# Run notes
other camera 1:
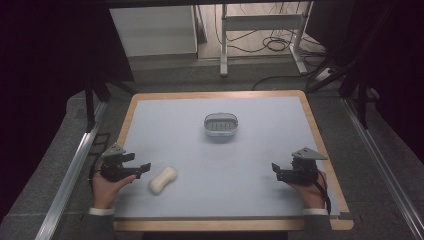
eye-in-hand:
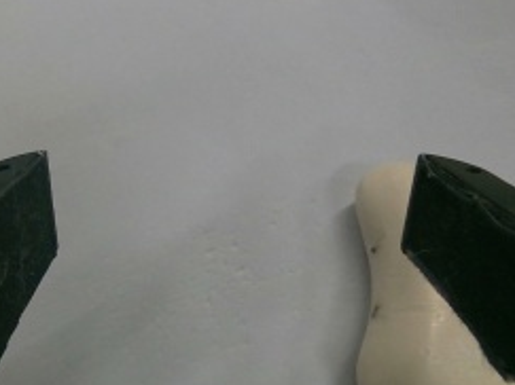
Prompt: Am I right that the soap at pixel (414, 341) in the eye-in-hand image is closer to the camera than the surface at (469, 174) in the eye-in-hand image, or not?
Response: no

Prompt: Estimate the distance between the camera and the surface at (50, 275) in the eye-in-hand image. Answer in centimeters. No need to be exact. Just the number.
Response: 14

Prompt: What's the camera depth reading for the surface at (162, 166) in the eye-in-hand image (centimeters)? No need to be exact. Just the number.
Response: 17

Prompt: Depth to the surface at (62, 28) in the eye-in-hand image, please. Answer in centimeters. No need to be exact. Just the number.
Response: 19

